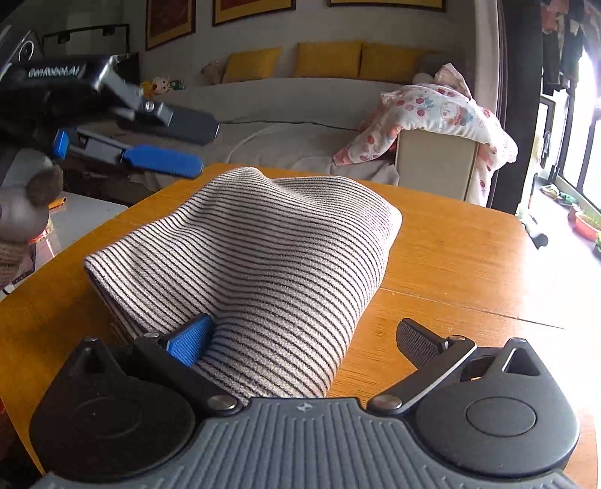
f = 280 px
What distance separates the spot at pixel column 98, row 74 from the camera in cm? Its depth is about 7.8 centimetres.
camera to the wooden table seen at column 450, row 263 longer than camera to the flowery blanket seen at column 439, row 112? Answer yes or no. No.
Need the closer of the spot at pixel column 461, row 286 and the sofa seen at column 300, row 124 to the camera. The spot at pixel column 461, row 286, by the look of it.
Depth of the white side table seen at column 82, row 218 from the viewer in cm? About 62.9 centimetres.
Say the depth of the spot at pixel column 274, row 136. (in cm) Somewhere near 107.3 centimetres.
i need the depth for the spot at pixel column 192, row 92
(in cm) It's about 167.2 centimetres away.
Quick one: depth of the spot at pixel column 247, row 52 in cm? I'd estimate 149.5 centimetres.
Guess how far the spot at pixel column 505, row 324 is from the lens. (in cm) 19.1 centimetres.
